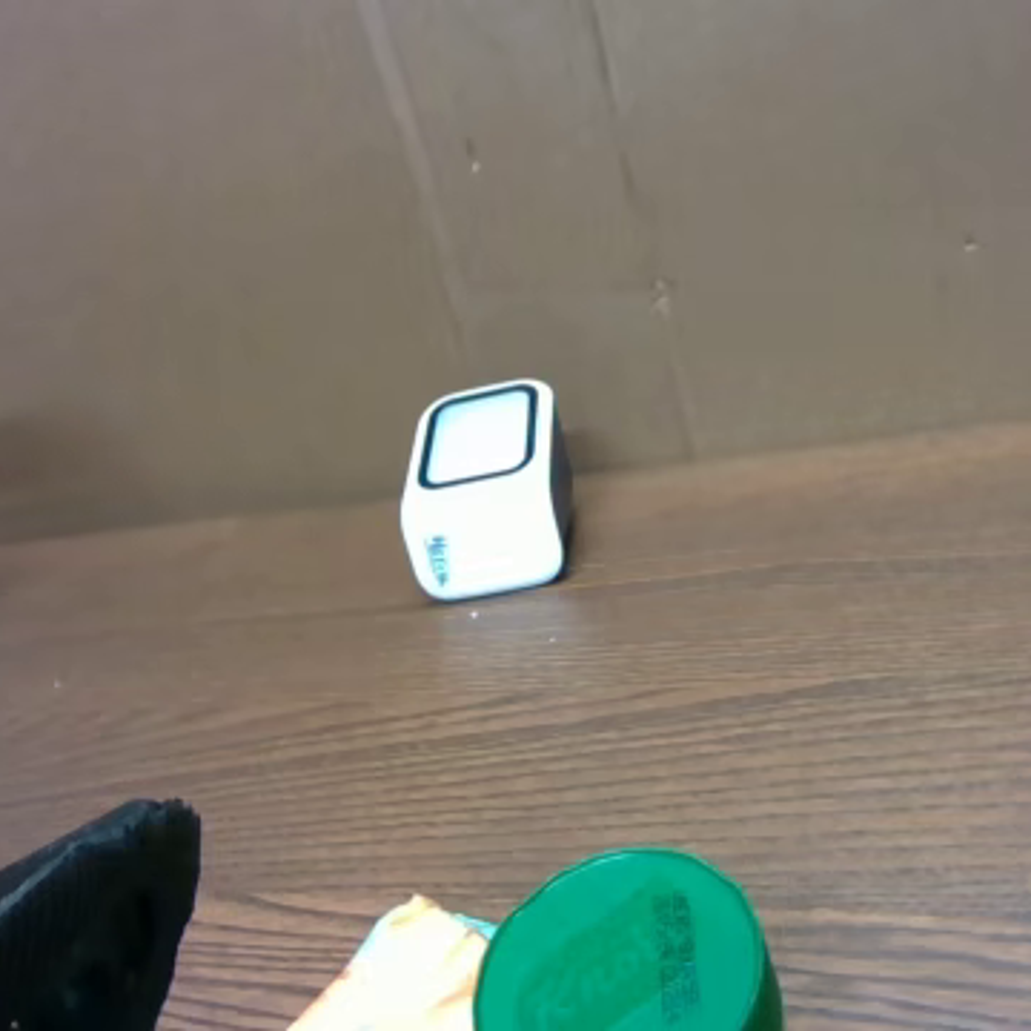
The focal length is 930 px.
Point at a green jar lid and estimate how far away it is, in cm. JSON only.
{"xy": [628, 949], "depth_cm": 20.4}
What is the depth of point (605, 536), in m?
0.57
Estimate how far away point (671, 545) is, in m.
0.55
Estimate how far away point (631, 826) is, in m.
0.35
